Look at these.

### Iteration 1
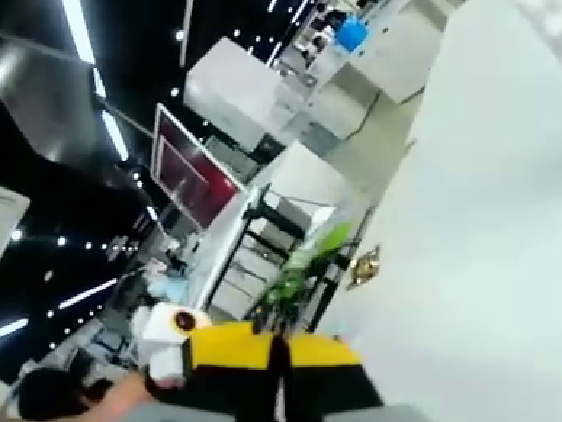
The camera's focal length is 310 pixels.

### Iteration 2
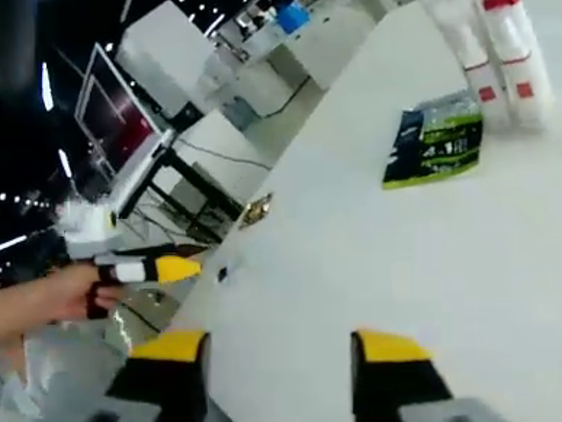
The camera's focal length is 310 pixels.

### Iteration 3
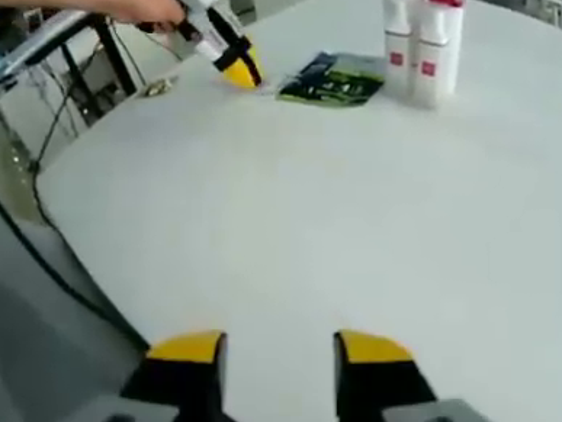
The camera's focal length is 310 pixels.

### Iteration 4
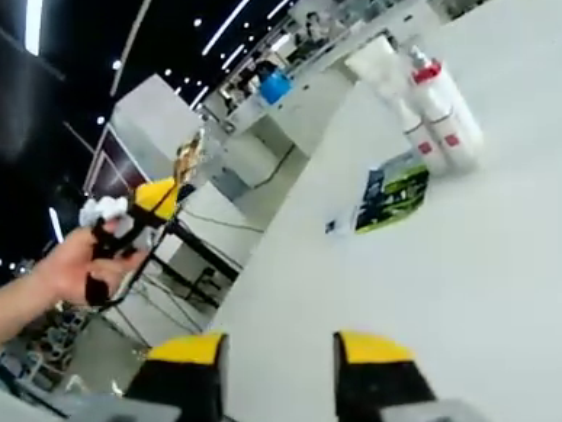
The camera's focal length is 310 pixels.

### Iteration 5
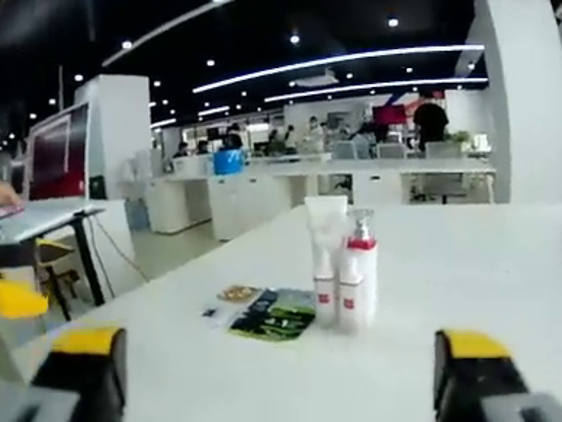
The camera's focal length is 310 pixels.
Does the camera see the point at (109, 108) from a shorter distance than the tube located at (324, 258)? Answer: No.
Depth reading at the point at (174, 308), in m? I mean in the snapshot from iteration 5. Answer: 0.5
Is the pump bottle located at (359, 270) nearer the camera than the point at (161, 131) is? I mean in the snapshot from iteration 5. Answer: Yes.
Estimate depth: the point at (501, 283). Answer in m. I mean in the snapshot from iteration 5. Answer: 0.4
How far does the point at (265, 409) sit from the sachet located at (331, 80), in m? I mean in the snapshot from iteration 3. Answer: 0.4
